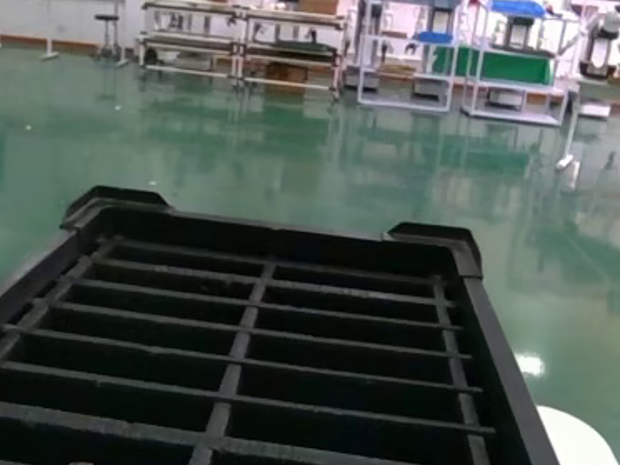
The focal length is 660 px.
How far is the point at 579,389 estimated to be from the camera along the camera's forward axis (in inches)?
81.65

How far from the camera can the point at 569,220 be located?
141.18 inches

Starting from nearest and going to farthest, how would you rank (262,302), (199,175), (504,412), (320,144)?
(504,412)
(262,302)
(199,175)
(320,144)

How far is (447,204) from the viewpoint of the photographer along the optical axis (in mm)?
3585

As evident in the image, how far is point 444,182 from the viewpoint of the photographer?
13.014ft

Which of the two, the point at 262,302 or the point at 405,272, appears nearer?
the point at 262,302

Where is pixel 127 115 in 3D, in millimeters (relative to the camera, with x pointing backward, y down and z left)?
(-4597, -835, 1304)

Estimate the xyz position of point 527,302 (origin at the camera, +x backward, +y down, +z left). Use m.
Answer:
(-2.598, 0.272, -0.851)

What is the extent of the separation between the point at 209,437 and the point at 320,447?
0.066 metres

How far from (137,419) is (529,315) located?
232.6 cm

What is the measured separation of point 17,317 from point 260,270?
0.196m

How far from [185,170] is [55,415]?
3.307 m

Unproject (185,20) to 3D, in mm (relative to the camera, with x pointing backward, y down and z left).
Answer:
(-6215, -2055, 1206)

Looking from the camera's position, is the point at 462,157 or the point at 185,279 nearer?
the point at 185,279

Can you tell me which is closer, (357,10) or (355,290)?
(355,290)

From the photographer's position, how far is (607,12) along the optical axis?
5.820 m

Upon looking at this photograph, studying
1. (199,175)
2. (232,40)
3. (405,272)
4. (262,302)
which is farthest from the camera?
(232,40)

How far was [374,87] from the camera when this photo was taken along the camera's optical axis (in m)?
6.227

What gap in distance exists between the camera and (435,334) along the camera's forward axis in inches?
18.37

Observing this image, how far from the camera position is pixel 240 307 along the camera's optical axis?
47.5 centimetres

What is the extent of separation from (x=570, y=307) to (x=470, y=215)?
966 mm

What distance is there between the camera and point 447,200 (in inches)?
143.68

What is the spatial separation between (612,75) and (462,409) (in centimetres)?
453.5
